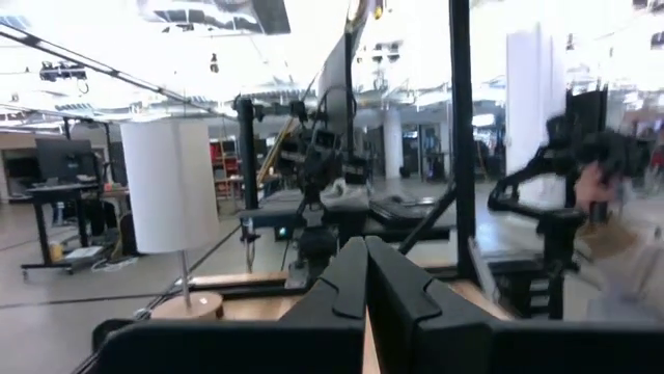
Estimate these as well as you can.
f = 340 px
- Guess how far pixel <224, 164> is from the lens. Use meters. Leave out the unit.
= 4.9
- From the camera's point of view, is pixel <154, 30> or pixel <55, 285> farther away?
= pixel <154, 30>
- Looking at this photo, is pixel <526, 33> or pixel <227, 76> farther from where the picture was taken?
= pixel <227, 76>
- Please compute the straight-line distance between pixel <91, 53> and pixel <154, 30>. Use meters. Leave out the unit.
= 0.9
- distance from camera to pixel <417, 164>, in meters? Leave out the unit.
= 4.9
